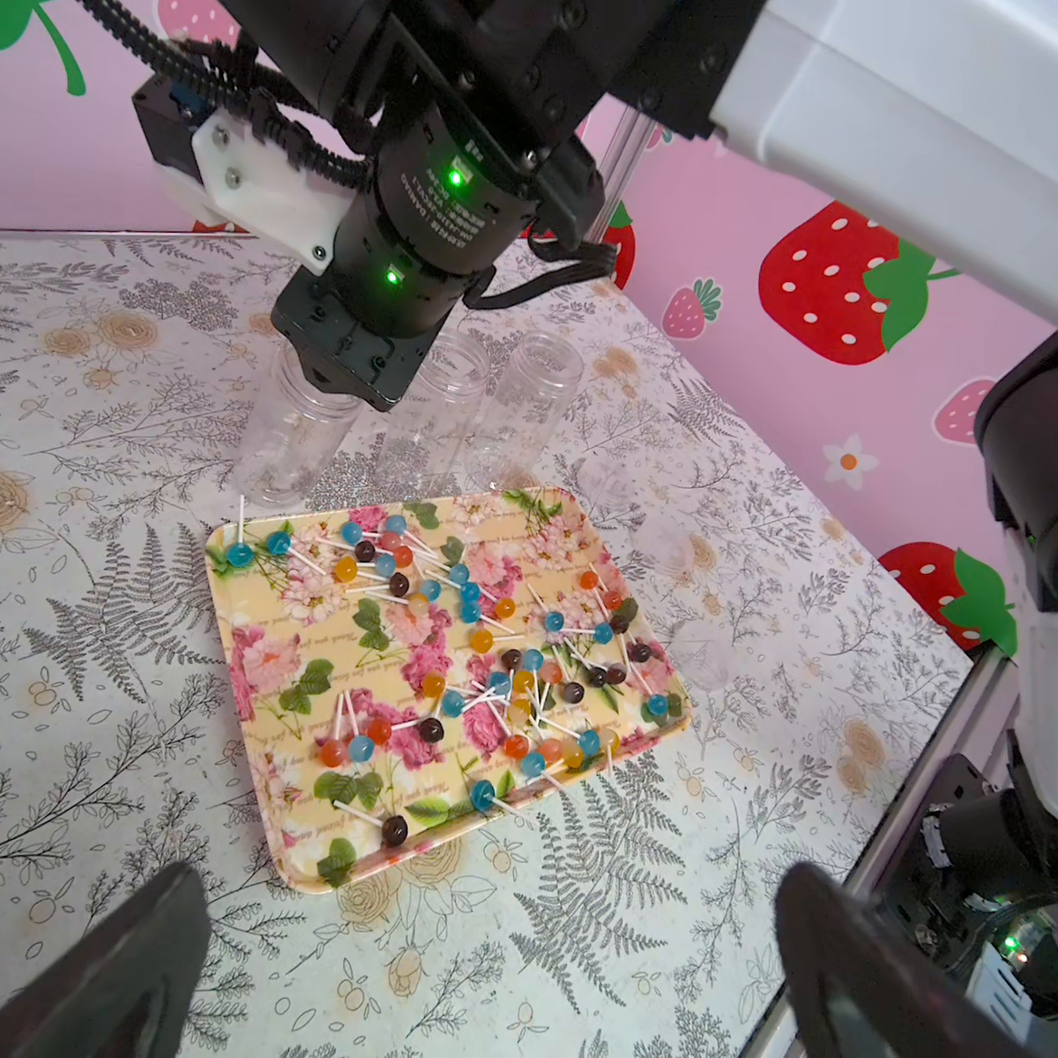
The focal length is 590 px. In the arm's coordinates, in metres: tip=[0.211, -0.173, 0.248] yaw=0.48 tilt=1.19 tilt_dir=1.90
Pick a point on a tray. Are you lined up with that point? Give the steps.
Tray: pixel (282, 787)
Spot straight below the gripper: (314, 1009)
Error right in the image ~ -0.033 m
Error up in the image ~ 0.086 m
Image right, in the arm's axes = (cos(yaw), sin(yaw)) = (cos(0.48), sin(0.48)) = (0.887, 0.462)
Image up, in the arm's axes = (-sin(yaw), cos(yaw)) = (-0.462, 0.887)
Move = error right * image right + error up * image up = -0.033 * (0.887, 0.462) + 0.086 * (-0.462, 0.887) = (-0.069, 0.061) m
Goal = tip + move = (0.211, -0.173) + (-0.069, 0.061) = (0.142, -0.112) m
Length of the move = sqrt((-0.069)**2 + 0.061**2) = 0.092 m
Lined up (within 0.02 m)? 0.092 >= 0.02, so no
